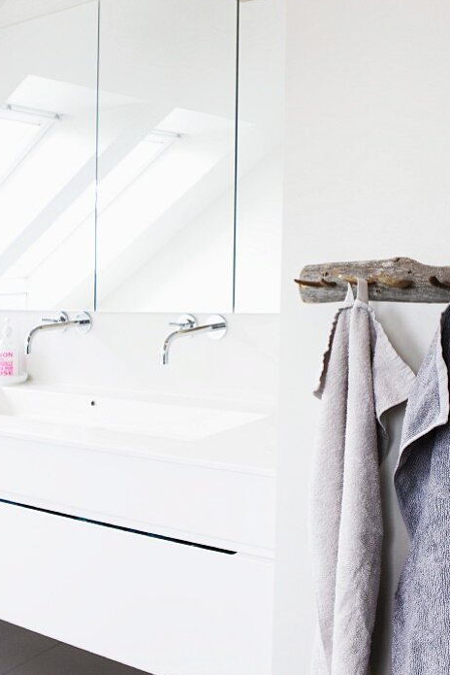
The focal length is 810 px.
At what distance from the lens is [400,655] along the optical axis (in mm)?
1231

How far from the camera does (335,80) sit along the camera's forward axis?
1.31 metres

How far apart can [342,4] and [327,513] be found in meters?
0.82

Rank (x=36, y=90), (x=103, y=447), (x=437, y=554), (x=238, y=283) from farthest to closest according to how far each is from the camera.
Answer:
(x=36, y=90)
(x=238, y=283)
(x=103, y=447)
(x=437, y=554)

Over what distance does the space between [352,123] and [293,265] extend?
0.84ft

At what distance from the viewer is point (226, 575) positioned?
155 centimetres

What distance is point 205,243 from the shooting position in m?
2.15

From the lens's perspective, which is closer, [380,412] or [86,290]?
[380,412]

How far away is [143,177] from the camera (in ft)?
7.42

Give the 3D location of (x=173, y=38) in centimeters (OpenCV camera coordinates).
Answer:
(-14, -83, 219)

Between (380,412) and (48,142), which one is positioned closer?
(380,412)

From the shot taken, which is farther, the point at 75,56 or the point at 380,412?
the point at 75,56

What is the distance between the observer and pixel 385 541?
1.31 metres

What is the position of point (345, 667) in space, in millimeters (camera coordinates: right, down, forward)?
(178, 485, 1243)

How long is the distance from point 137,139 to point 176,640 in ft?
4.34

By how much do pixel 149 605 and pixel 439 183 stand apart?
39.3 inches

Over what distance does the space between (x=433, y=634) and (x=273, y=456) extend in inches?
18.4

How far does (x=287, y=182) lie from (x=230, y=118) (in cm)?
79

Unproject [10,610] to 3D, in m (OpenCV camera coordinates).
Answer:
(-0.49, 0.62, 1.90)

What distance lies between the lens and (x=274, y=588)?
1441mm

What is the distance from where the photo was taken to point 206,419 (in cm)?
207

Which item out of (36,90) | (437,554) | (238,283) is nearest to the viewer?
(437,554)

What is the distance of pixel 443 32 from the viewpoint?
1202 millimetres
